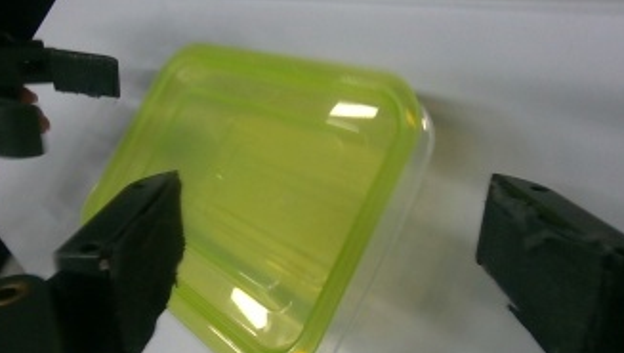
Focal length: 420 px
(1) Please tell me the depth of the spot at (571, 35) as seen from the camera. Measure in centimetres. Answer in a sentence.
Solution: The distance from the camera to the spot at (571, 35) comes out to 16.9 cm.
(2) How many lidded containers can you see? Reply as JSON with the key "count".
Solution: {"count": 1}
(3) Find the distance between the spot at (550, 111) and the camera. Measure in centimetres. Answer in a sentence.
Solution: Measured from the camera, the spot at (550, 111) is 16.3 cm away.
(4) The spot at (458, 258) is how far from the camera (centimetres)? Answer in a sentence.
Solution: Looking through the camera, the spot at (458, 258) is about 16.0 cm away.
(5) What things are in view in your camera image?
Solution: I can see a clear container with a yellow-green lid on a pale surface, my dark gripper fingers, and another dark device at the upper left.
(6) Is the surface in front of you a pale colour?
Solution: Yes, the surface is pale, a whitish grey.
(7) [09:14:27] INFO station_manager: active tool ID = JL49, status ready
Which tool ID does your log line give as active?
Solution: The active tool ID is JL49.
